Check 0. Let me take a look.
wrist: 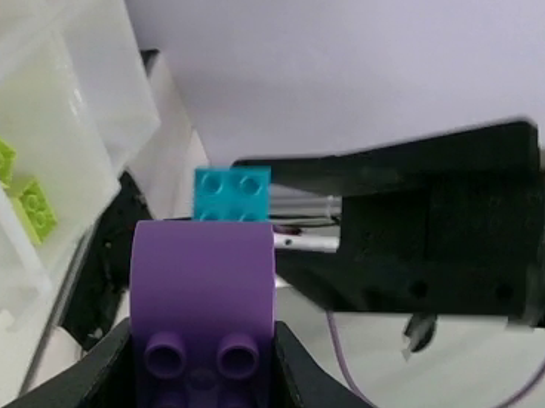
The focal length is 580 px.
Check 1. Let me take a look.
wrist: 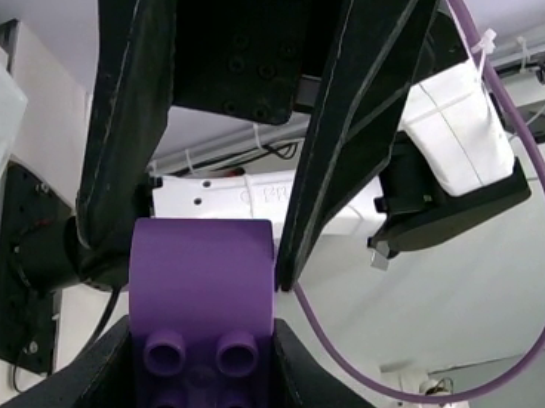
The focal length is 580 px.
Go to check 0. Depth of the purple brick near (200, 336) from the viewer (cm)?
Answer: 11.9
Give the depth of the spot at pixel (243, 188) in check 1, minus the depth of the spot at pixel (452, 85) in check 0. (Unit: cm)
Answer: -25.4
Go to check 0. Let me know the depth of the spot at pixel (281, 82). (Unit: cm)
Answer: 76.5
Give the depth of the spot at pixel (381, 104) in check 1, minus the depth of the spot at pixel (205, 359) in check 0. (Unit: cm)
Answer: 3.8
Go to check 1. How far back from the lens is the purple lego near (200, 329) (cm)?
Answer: 12.0
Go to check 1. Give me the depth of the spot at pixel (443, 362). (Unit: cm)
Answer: 234.7
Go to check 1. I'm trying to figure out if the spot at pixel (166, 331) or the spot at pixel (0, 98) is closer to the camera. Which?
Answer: spot at pixel (166, 331)
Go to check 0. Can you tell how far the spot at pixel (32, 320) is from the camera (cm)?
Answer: 47.5
